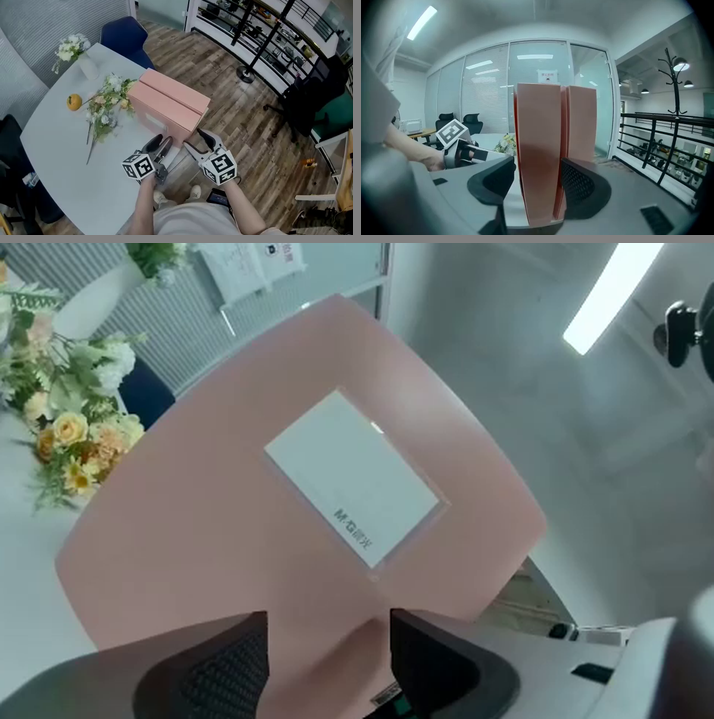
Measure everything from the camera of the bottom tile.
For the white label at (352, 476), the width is 0.056 m.
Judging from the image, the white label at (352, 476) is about 0.089 m long.
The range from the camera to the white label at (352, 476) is 0.119 m.
